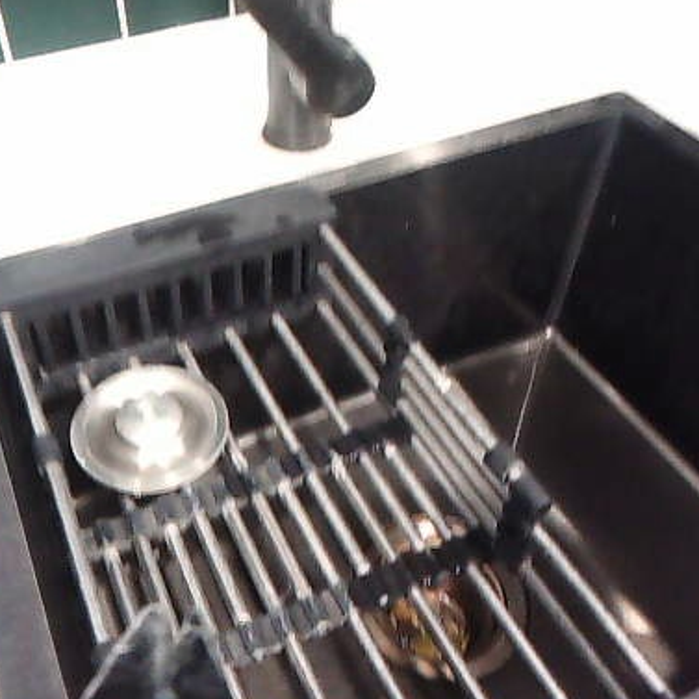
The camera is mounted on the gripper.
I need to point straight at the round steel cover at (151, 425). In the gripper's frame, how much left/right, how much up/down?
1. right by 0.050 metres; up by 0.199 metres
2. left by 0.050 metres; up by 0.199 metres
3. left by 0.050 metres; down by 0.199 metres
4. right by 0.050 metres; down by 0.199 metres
3
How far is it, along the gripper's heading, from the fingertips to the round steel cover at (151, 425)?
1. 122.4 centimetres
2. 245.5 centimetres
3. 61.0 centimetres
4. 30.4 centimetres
4
